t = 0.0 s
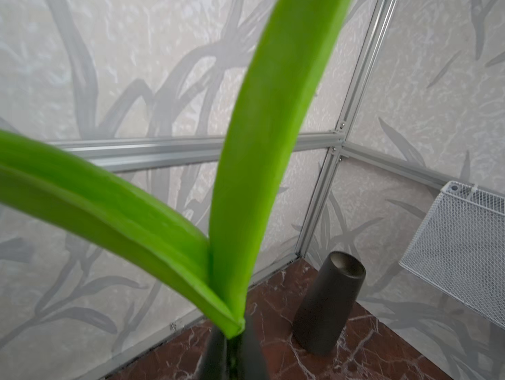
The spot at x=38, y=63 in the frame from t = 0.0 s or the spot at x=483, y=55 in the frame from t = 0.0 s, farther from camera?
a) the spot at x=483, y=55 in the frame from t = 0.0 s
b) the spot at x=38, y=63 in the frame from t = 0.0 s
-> a
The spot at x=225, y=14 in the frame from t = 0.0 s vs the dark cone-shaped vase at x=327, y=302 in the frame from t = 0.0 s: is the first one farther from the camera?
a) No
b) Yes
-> a
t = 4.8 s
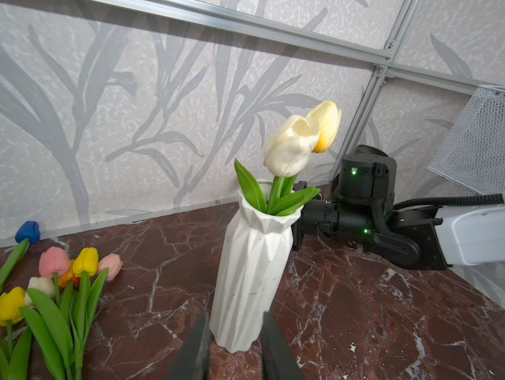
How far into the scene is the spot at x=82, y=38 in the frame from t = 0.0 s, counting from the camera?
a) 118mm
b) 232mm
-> b
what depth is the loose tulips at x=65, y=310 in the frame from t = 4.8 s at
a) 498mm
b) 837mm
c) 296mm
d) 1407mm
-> c
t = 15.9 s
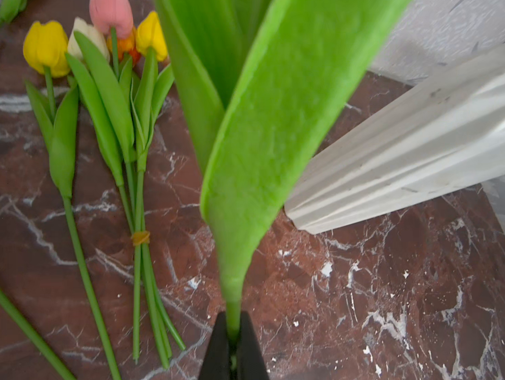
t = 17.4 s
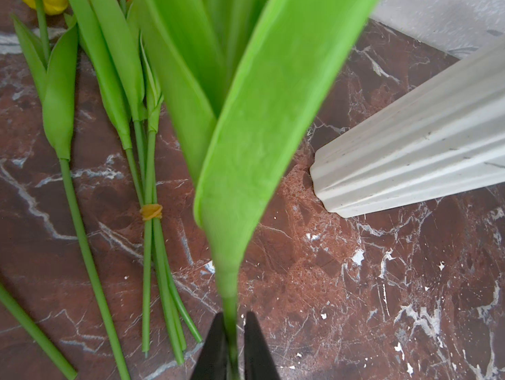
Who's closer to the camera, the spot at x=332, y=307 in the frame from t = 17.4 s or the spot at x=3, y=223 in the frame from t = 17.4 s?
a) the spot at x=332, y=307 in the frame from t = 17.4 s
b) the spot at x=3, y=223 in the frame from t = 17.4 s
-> b
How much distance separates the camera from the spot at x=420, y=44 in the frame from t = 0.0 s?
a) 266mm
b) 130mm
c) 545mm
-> c
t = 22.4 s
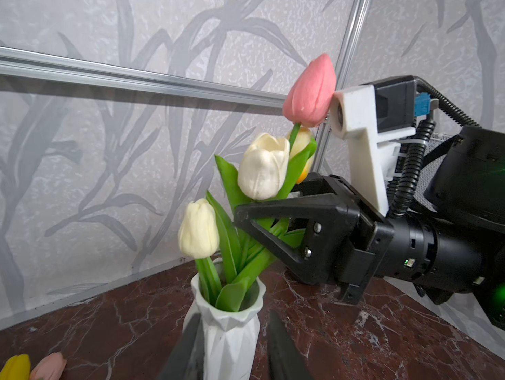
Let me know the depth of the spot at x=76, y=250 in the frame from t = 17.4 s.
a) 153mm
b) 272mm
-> a
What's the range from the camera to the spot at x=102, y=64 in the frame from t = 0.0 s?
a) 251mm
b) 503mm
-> a
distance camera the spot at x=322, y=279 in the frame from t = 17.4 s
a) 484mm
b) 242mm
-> b
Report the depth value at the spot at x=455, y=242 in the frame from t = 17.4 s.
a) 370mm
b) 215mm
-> a
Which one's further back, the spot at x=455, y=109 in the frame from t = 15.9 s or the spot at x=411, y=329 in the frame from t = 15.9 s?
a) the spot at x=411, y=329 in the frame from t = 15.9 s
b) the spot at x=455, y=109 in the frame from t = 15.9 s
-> a
